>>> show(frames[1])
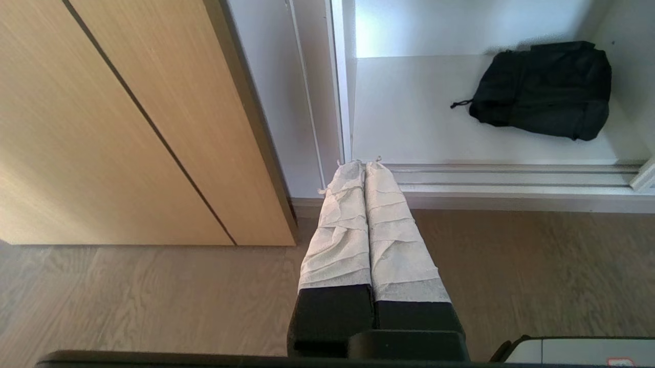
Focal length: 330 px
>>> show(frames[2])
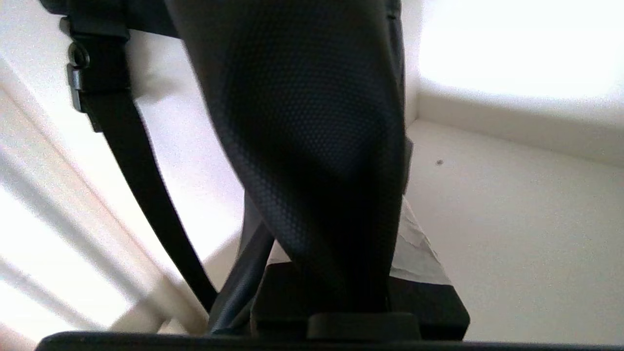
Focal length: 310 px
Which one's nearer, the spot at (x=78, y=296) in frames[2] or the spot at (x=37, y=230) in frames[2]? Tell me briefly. The spot at (x=37, y=230) in frames[2], it seems.
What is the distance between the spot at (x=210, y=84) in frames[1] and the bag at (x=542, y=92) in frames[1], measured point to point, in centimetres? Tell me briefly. ~86.3 centimetres
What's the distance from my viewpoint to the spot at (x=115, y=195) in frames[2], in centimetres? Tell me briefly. 22.4 centimetres, roughly.
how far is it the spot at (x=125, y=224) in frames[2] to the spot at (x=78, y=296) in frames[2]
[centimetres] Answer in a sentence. The distance is about 6.1 centimetres.
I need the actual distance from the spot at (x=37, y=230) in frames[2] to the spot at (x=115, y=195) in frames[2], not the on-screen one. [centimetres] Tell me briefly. ~4.7 centimetres
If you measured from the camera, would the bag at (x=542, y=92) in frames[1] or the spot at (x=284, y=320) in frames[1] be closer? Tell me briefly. The spot at (x=284, y=320) in frames[1], it seems.
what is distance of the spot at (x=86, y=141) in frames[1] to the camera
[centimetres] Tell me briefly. Approximately 54.6 centimetres.
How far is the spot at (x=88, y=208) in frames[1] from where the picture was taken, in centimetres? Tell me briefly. About 72.8 centimetres.
